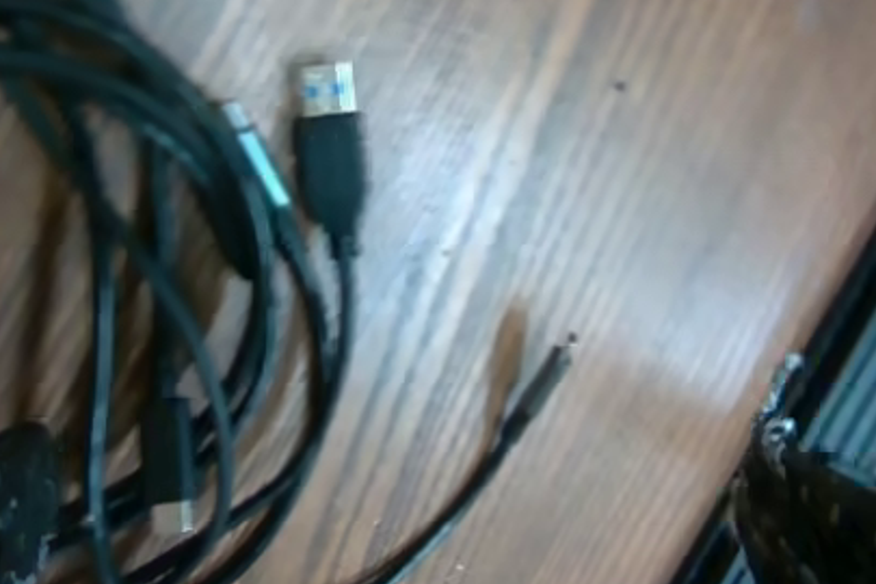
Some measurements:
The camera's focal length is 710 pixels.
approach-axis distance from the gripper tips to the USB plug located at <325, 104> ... 10.0 centimeters.
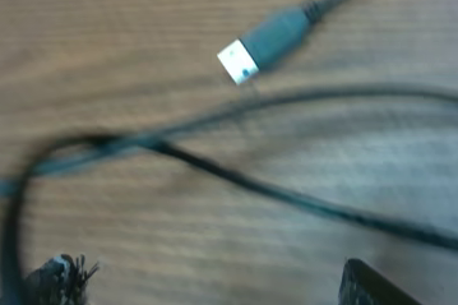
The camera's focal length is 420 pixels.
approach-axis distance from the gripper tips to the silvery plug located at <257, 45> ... 11.5 centimeters.
